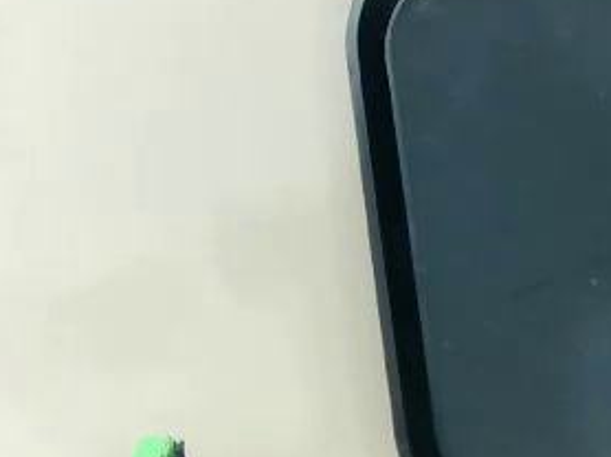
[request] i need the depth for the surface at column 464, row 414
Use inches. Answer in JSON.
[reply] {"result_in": 11.4}
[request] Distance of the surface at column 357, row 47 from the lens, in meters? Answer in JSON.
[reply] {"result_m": 0.312}
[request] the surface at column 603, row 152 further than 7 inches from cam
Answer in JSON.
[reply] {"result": true}
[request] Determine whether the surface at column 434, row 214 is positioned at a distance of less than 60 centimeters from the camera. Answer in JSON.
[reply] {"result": true}
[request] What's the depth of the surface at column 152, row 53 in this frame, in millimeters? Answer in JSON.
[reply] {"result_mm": 350}
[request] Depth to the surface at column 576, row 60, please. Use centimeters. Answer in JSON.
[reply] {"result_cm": 30.5}
